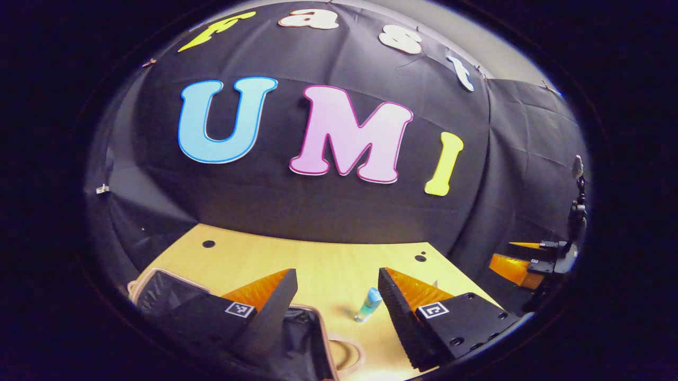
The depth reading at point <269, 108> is 0.40m.
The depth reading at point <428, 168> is 0.54m.
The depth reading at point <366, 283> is 0.45m.
